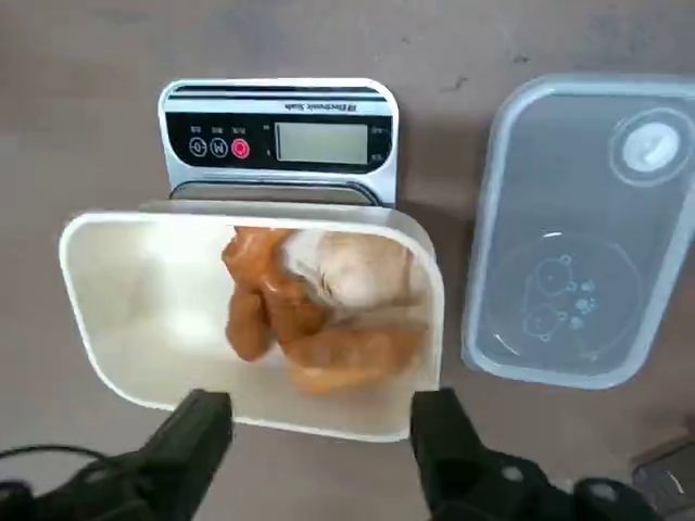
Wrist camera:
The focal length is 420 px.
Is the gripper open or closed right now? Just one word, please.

Open

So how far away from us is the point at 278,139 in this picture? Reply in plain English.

It's about 246 millimetres away.

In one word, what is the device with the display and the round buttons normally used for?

Weighing

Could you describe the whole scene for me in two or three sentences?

A digital scale with a blank-looking display sits on a brownish-grey surface, with an open cream-coloured container in front of it holding some brown and pale items that look like food. A translucent plastic lid with a round white button lies to the right. Two dark gripper fingers reach in from the bottom of the view.

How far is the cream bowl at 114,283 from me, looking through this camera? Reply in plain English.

That's 246 millimetres.

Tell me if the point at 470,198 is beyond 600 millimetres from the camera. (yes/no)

no

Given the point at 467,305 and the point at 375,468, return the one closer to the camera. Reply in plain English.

The point at 467,305 is nearer.

